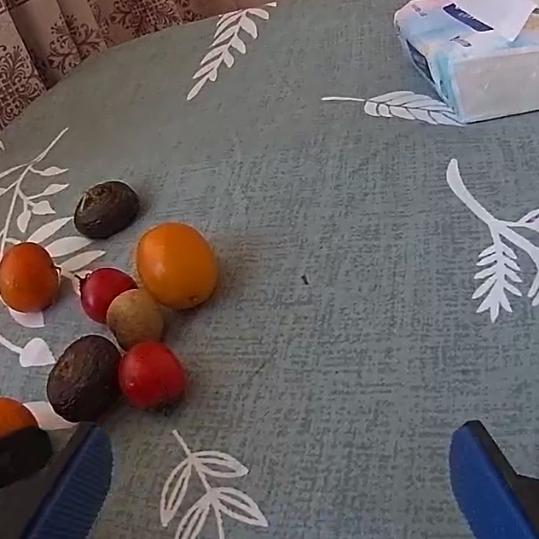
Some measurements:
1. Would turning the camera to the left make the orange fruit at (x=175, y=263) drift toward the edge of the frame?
no
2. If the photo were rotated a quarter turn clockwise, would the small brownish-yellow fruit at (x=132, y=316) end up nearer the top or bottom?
top
